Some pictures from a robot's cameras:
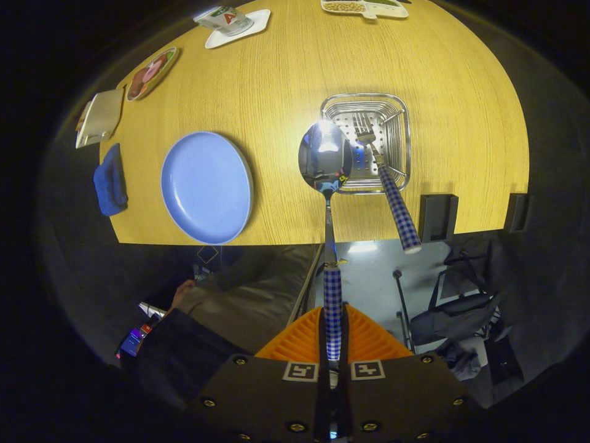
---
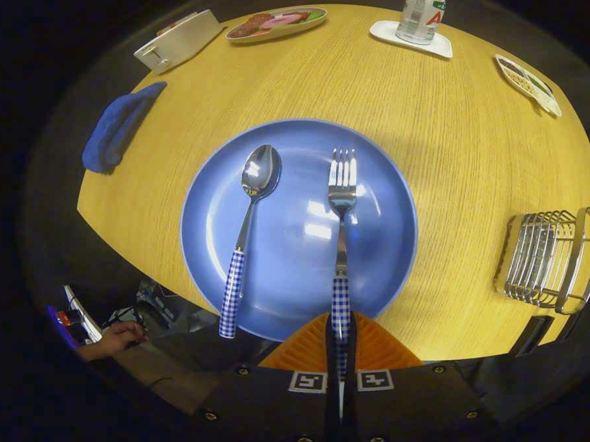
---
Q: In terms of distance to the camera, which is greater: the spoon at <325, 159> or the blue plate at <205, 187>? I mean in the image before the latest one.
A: The blue plate.
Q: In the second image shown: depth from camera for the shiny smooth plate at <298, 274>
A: 18.4 cm.
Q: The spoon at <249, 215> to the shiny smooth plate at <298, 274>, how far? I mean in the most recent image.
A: 7.3 cm.
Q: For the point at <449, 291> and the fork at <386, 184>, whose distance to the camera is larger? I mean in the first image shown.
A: The point at <449, 291>.
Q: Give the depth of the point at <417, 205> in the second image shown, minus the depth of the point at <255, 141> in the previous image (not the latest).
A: -10.8 cm.
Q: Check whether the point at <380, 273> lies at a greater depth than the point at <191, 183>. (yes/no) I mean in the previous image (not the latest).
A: Yes.
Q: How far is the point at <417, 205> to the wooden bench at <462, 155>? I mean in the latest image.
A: 8.8 cm.
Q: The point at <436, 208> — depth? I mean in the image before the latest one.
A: 23.3 cm.
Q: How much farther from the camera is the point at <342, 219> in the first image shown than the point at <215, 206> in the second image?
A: 9.2 cm.
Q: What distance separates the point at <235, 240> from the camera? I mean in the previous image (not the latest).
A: 36.0 cm.
